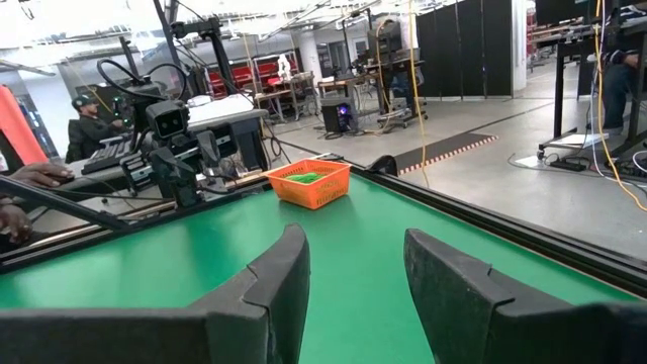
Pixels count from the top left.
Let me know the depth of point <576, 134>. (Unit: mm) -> Roughly 2868mm.
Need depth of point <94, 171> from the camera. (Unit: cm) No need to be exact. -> Depth: 104cm.
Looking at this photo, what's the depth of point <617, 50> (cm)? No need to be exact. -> 213cm from the camera.
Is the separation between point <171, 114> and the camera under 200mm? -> Nope
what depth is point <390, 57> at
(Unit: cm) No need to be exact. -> It's roughly 458cm from the lens.
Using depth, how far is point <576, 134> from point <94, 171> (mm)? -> About 3490mm.
